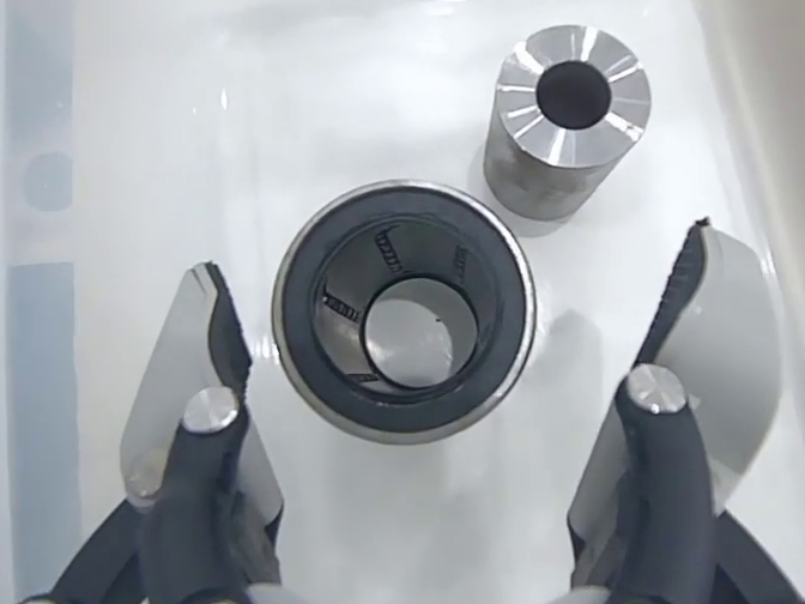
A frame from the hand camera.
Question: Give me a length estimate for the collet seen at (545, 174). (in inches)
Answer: 2.2 inches

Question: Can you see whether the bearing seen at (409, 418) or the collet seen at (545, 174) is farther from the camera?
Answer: the collet

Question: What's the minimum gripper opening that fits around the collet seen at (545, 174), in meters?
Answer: 0.036 meters

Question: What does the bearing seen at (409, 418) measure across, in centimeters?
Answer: 5.1 centimeters

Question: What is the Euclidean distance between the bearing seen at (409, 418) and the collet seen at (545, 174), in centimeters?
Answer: 6.9 centimeters

